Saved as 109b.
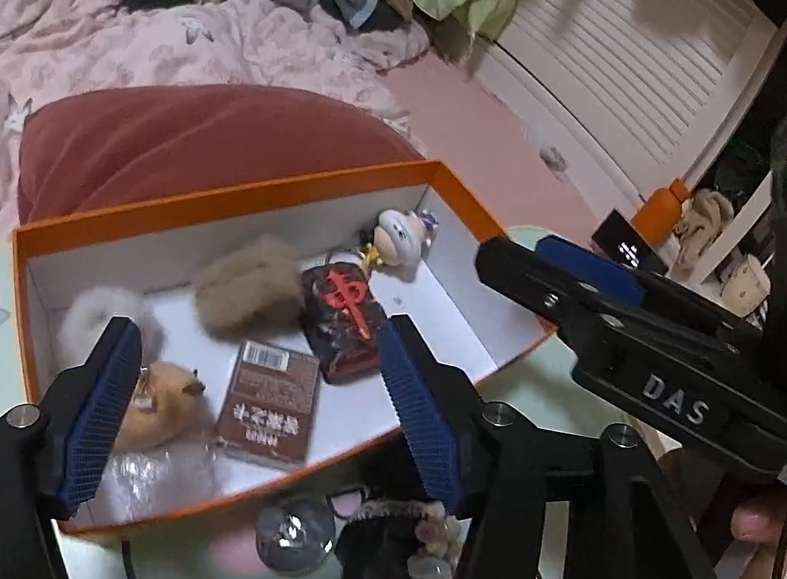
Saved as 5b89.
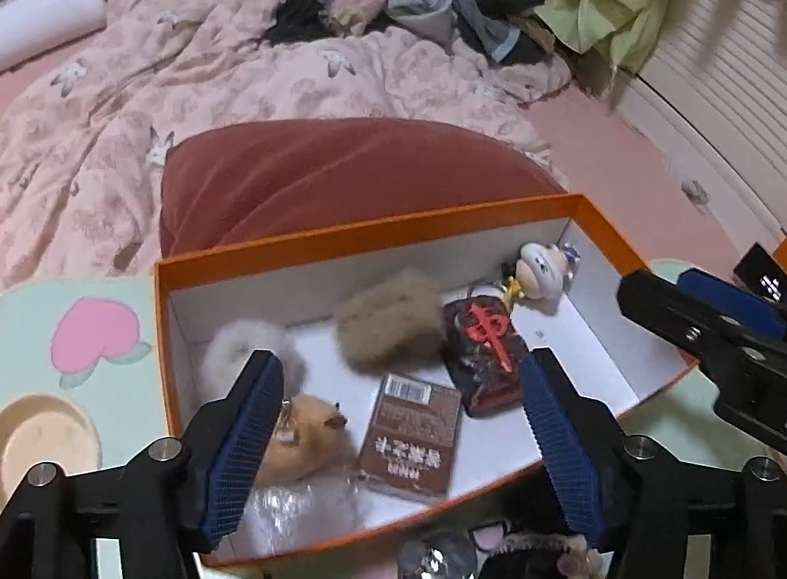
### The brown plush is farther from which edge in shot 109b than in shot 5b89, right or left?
Right.

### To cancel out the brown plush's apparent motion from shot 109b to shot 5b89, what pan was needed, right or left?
Right.

